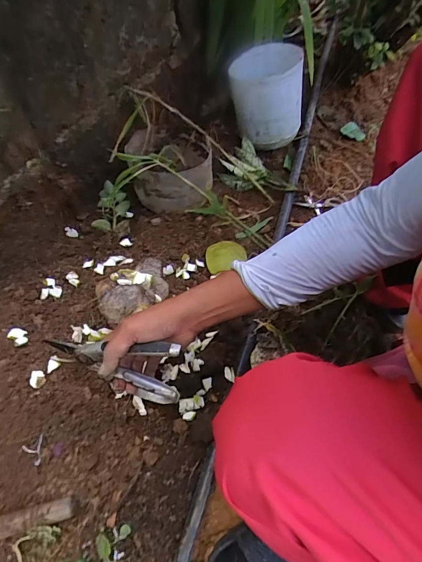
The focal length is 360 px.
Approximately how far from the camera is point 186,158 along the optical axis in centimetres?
80.7

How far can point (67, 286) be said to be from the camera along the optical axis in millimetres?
632

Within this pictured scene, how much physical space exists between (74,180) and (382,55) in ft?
2.51

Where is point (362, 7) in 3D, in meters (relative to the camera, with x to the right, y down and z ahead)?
(0.348, -0.628, 0.844)

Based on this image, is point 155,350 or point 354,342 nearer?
point 155,350

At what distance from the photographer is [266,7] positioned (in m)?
0.85

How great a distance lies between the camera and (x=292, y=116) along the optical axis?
2.730 feet

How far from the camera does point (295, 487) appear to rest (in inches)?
7.64

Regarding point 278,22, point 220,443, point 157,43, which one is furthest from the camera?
point 278,22

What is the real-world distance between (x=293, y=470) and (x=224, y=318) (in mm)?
240

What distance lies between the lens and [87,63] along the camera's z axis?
610mm

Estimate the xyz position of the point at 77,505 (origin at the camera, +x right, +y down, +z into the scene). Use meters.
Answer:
(-0.172, 0.290, 0.460)

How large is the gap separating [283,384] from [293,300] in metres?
0.20

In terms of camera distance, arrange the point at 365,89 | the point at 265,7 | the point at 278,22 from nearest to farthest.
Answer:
the point at 265,7, the point at 278,22, the point at 365,89

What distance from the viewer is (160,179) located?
0.69 meters

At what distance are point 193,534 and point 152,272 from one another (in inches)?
14.90

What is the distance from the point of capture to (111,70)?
66.7cm

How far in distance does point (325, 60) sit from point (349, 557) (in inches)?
49.41

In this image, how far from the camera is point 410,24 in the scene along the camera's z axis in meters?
0.86

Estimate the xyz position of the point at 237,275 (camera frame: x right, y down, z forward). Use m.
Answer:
(0.031, -0.006, 0.417)

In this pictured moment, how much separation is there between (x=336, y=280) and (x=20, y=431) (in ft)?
1.48
